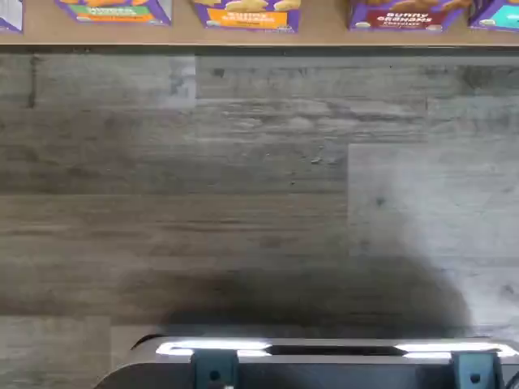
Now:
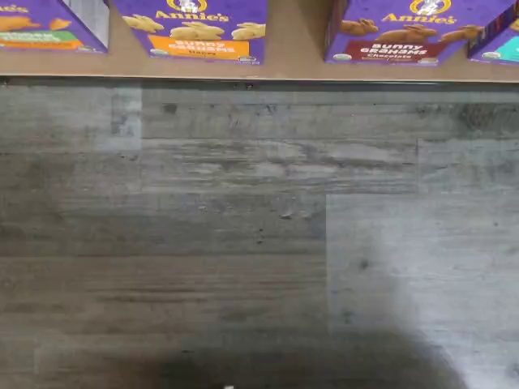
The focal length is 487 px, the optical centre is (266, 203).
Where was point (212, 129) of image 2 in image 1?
[254, 89]
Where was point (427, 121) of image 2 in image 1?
[435, 81]
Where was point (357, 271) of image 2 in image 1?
[373, 208]
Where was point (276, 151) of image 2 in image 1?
[307, 108]
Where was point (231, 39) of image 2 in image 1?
[273, 10]
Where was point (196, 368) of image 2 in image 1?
[241, 285]
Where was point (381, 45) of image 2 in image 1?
[394, 14]
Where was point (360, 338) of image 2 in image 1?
[376, 262]
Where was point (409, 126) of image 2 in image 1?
[419, 85]
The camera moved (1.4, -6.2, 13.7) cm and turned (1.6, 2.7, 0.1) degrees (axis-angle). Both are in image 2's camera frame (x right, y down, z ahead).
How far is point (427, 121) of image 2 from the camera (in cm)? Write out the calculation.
In image 1: (435, 81)
Lens distortion: small
With the camera's turn undone = (435, 81) rotated by (-1.6, -2.7, -0.1) degrees = (408, 97)
Disparity in y = 97 - 121 = -24 px
Pixels from centre = 97 - 203 = -106 px
Depth = (focal length · move down - pixels from centre · move ahead) / disparity = (487 · (-6.2) - (-106) · 13.7) / (-24) = (-3019.4 - (-1452.2)) / (-24) = -1567.2 / (-24) = 65.3 cm
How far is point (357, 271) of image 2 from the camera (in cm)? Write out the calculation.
In image 1: (373, 208)
Lens distortion: small
With the camera's turn undone = (373, 208) rotated by (-1.6, -2.7, -0.1) degrees = (349, 221)
Disparity in y = 221 - 271 = -50 px
Pixels from centre = 221 - 203 = 18 px
Depth = (focal length · move down - pixels from centre · move ahead) / disparity = (487 · (-6.2) - 18 · 13.7) / (-50) = (-3019.4 - 246.6) / (-50) = -3266 / (-50) = 65.3 cm
